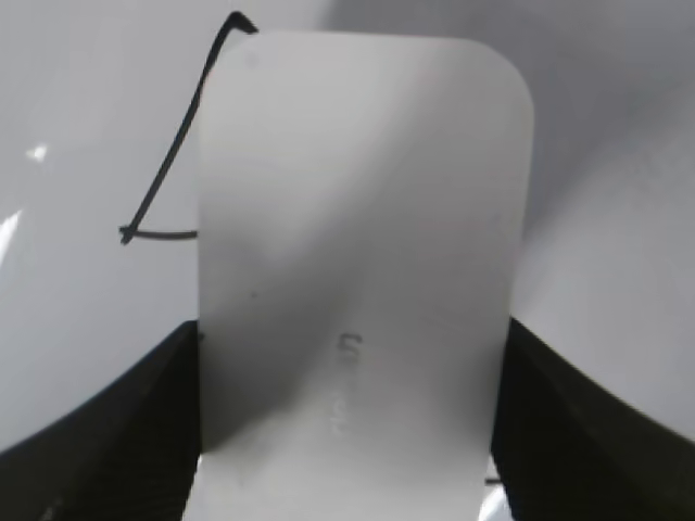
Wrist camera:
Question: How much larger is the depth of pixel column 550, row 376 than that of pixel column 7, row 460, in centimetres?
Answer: 2.3 cm

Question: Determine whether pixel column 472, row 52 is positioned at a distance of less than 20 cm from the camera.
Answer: Yes

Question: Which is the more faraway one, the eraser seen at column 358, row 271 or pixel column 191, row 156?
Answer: Pixel column 191, row 156

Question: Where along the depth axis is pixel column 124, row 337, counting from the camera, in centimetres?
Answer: 20.2 cm

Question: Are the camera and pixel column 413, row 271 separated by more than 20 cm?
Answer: No

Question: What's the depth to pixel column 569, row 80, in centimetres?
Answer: 16.5 cm

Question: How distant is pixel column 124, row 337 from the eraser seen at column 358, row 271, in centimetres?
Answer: 13.5 cm

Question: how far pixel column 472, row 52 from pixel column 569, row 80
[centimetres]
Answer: 8.5 cm

